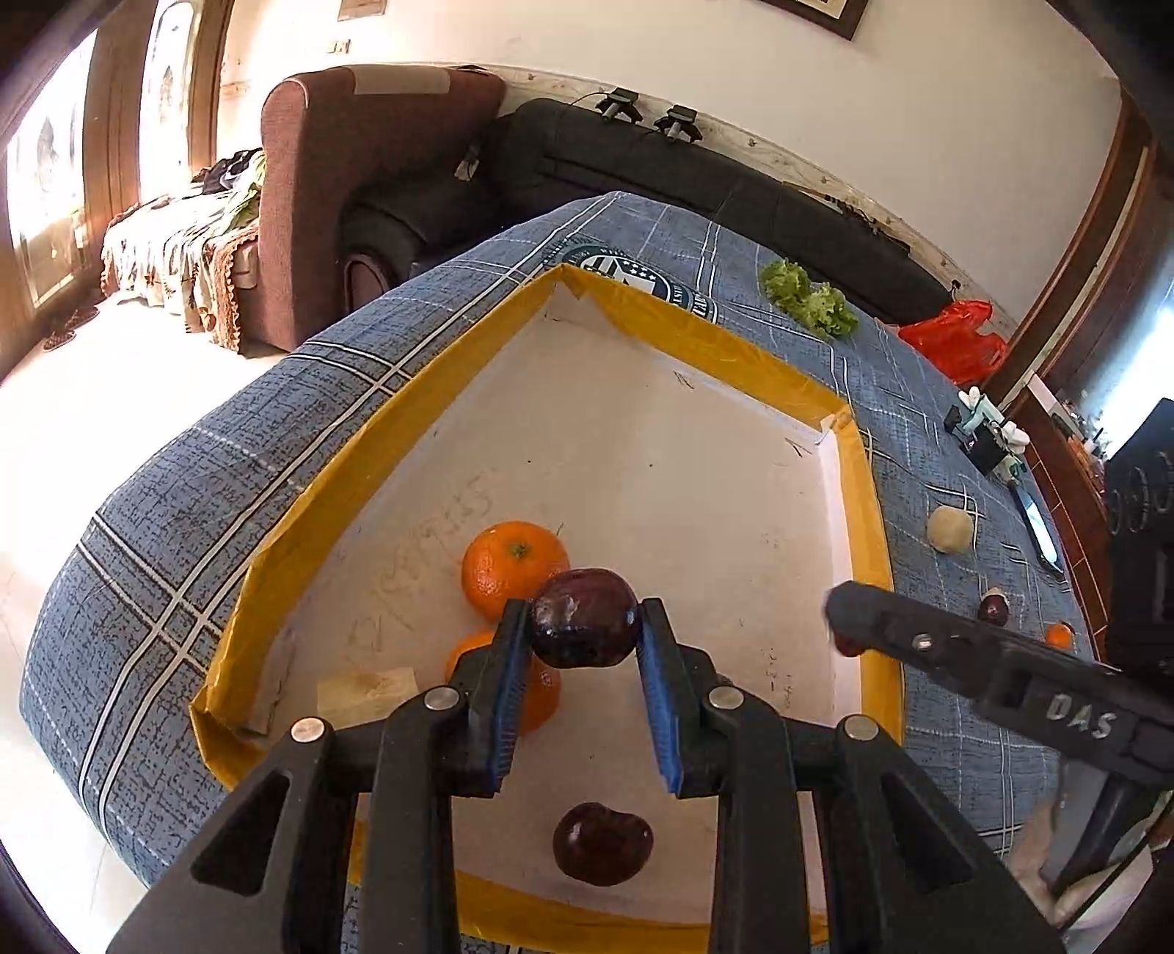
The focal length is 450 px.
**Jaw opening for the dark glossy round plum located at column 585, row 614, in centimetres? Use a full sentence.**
From the image, the width of the dark glossy round plum located at column 585, row 614 is estimated at 2.7cm.

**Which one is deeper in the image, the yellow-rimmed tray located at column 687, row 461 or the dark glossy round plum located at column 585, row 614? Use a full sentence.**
Of the two, the dark glossy round plum located at column 585, row 614 and the yellow-rimmed tray located at column 687, row 461, the farther is the yellow-rimmed tray.

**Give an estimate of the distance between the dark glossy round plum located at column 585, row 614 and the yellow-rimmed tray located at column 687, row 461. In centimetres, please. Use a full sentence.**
Going straight from the dark glossy round plum located at column 585, row 614 to the yellow-rimmed tray located at column 687, row 461 covers 15.4cm.

